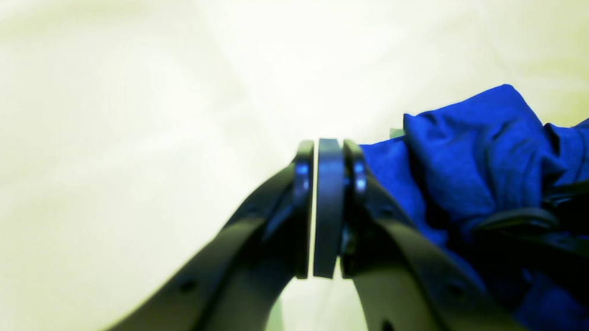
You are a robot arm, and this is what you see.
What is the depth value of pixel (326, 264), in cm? 9.8 centimeters, roughly.
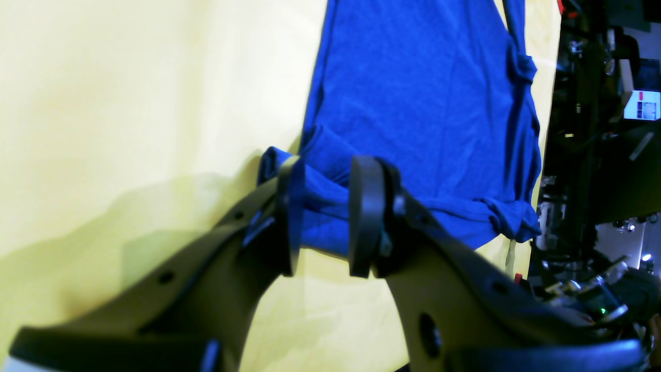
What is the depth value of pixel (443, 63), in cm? 28.2 centimeters, roughly.
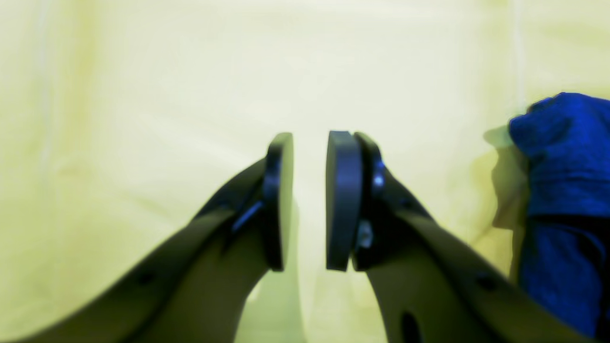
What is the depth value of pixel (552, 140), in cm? 17.5 centimeters, roughly.
